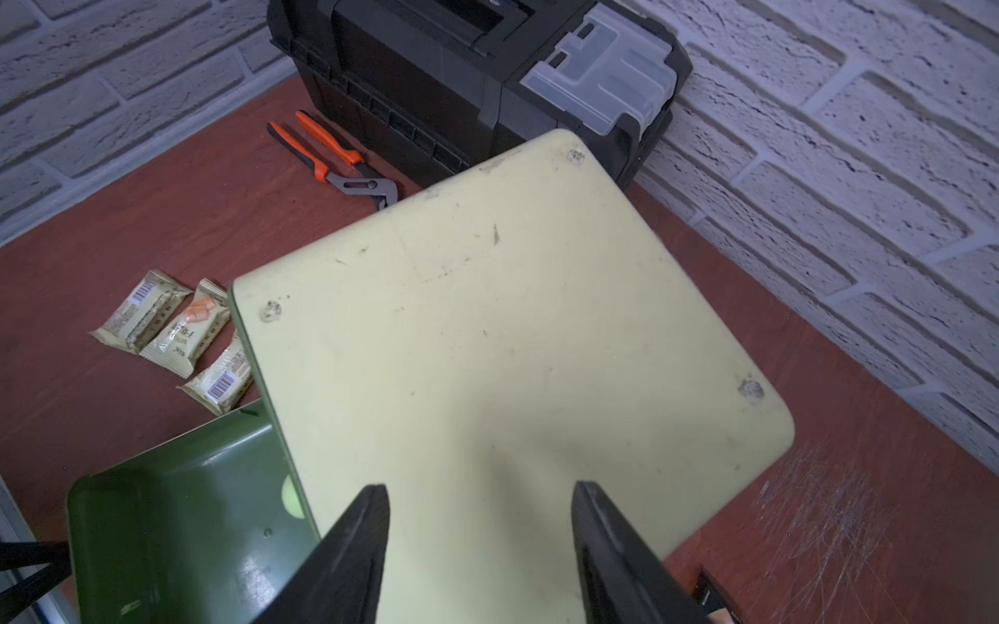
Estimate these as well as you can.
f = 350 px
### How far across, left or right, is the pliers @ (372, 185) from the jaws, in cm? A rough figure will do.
Maybe 14 cm to the left.

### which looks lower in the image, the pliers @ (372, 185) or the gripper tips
The gripper tips are lower in the image.

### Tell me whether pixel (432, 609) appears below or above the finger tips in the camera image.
In the camera image, pixel (432, 609) is below the finger tips.

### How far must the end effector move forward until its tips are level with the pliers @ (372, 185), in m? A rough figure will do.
The pliers @ (372, 185): 0.39 m.

